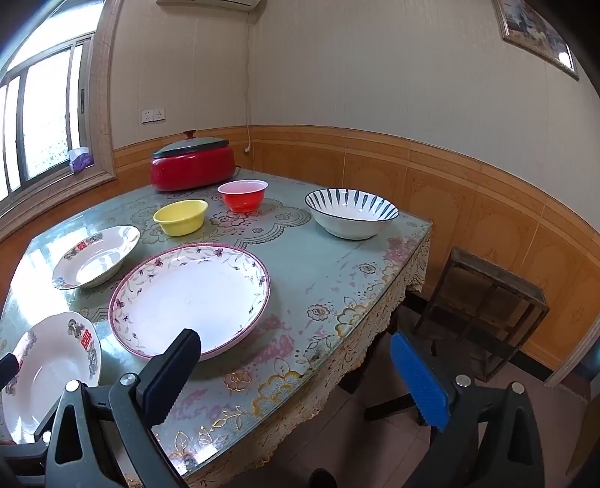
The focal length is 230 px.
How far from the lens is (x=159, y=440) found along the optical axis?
0.128 m

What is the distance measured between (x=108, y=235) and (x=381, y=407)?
1.018m

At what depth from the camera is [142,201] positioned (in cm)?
62.6

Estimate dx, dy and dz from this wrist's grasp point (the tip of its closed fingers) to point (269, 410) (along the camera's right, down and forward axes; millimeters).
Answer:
(-23, 91, 41)

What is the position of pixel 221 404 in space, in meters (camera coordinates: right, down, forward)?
(-0.065, 0.126, 0.170)

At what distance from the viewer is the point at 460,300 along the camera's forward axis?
1.066m

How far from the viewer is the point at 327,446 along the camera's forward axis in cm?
68.0

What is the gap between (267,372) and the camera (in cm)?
20.3

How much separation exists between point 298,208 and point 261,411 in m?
0.454

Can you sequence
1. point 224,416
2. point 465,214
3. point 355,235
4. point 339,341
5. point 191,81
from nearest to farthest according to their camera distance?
point 224,416
point 339,341
point 355,235
point 465,214
point 191,81

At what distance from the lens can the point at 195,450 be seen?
129 mm

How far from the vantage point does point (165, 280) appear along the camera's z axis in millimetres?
295

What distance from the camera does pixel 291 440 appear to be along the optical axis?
27.69 inches

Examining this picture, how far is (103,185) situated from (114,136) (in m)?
0.318

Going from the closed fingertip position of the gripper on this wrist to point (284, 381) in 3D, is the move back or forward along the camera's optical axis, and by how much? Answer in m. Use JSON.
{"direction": "forward", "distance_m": 0.066}

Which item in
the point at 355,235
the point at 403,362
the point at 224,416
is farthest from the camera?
the point at 355,235

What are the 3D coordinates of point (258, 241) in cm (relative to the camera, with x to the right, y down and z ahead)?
(-6.4, -3.7, 40.6)

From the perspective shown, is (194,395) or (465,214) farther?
(465,214)

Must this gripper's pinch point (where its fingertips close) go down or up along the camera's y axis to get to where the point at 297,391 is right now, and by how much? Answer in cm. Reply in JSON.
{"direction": "down", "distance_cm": 8.2}

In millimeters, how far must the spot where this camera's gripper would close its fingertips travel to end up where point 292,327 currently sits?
126

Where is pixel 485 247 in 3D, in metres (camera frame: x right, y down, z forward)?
(0.991, -0.075, 0.898)

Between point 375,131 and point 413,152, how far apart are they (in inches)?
9.68

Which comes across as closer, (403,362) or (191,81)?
(403,362)

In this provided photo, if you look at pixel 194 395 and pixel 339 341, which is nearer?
pixel 194 395

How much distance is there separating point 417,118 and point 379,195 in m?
0.509

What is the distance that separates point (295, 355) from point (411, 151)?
118.8 centimetres

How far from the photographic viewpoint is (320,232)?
1.445ft
